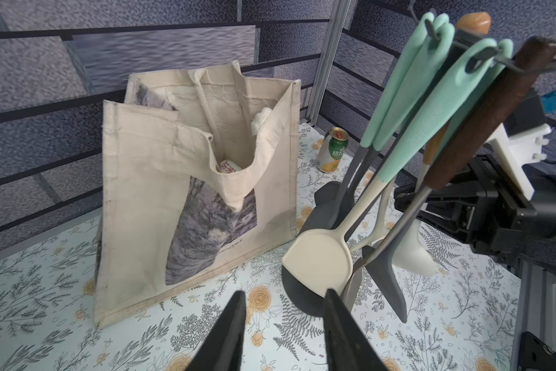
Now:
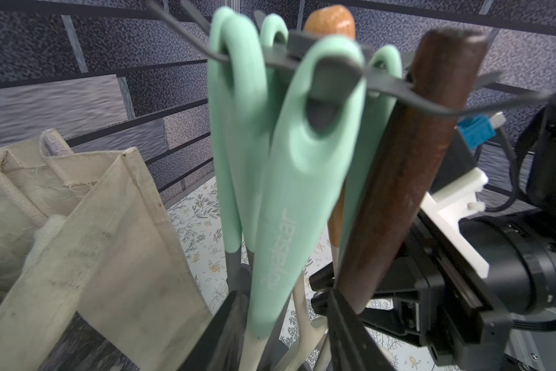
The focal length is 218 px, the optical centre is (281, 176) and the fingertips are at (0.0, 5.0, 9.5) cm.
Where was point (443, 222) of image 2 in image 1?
[510, 155]
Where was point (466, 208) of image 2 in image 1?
[531, 156]
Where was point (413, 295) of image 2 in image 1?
[473, 200]
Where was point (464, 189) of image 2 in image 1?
[532, 135]
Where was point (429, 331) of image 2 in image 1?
[475, 231]
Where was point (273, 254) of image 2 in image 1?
[424, 123]
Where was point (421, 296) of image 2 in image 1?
[479, 201]
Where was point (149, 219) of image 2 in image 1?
[289, 130]
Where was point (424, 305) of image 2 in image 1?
[478, 208]
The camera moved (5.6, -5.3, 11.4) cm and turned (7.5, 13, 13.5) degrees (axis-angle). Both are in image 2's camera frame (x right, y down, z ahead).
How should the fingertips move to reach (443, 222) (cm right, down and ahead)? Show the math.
Same point in image 1: (510, 155)
Lens distortion: small
With the camera's turn undone = (510, 155) rotated by (-7.5, -13, -13.5) degrees = (417, 147)
Parallax in y = 147 - 222 = -75 px
Pixels from centre = 147 - 176 = -29 px
Depth = (focal length * move down - pixels from centre * move ahead) / parallax = (218 * (-5.3) - (-29) * 11.4) / (-75) = (-1155.4 - (-330.6)) / (-75) = -824.8 / (-75) = 11.0 cm
Right of the camera = (x - centre x) * depth / focal length = (443 - 281) * 11.0 / 218 = 8.2 cm
Down from the camera = (y - centre y) * depth / focal length = (222 - 176) * 11.0 / 218 = 2.3 cm
From the fingertips = (right, down, depth) - fingertips = (8.2, 2.3, 11.0) - (0.0, 5.0, 9.5) = (8.2, -2.7, 1.5) cm
Would the fingertips close on that exact spot? no
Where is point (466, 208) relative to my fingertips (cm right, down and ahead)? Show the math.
Same point in image 1: (531, 156)
Lens distortion: small
With the camera's turn undone = (531, 156) rotated by (-7.5, -13, -13.5) degrees = (431, 144)
Parallax in y = 144 - 208 = -64 px
Pixels from centre = 144 - 176 = -32 px
Depth = (focal length * move down - pixels from centre * move ahead) / parallax = (218 * (-5.3) - (-32) * 11.4) / (-64) = (-1155.4 - (-364.8)) / (-64) = -790.6 / (-64) = 12.4 cm
Right of the camera = (x - centre x) * depth / focal length = (466 - 281) * 12.4 / 218 = 10.5 cm
Down from the camera = (y - centre y) * depth / focal length = (208 - 176) * 12.4 / 218 = 1.8 cm
From the fingertips = (right, down, depth) - fingertips = (10.5, 1.8, 12.4) - (0.0, 5.0, 9.5) = (10.5, -3.2, 2.9) cm
Would the fingertips close on that exact spot? no
